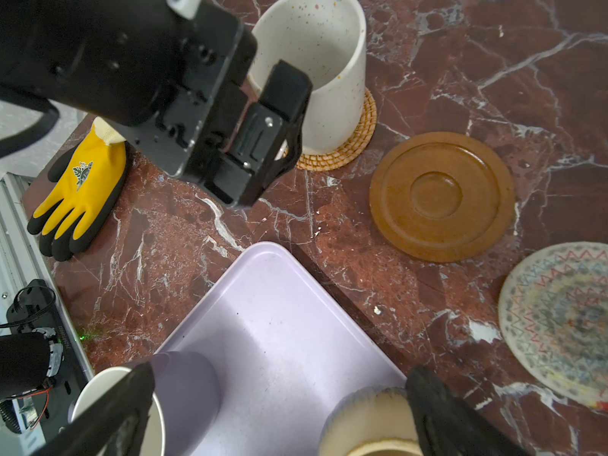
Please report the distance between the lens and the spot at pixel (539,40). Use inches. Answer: ~10.1 in
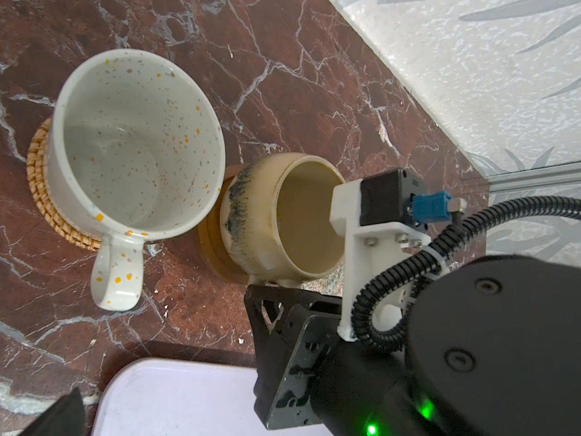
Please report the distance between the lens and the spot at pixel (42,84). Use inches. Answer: ~7.7 in
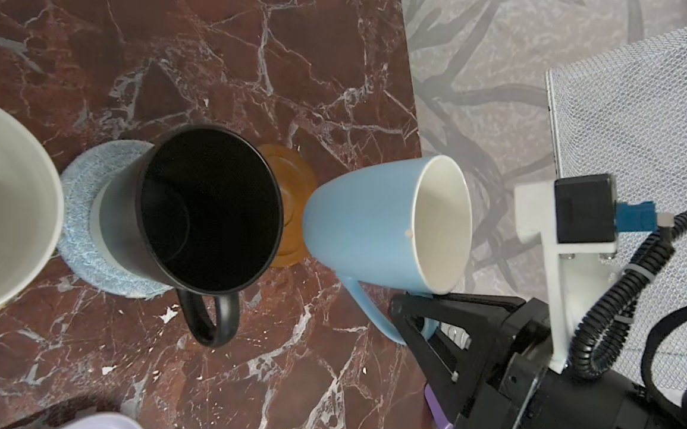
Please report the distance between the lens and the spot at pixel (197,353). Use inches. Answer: ~12.8 in
